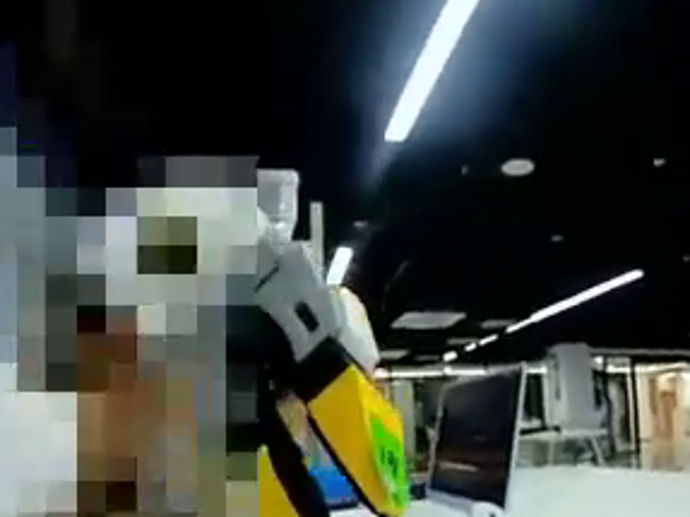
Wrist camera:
In this photo, of the surface at (486, 508) and the surface at (657, 484), the more distant one is the surface at (657, 484).
The camera's distance to the surface at (513, 111) comes out to 2.84 metres.
The distance between the lens and the open laptop at (472, 448) is 0.81 metres.
Measured from the camera, the surface at (679, 407) is 4.38 metres away.
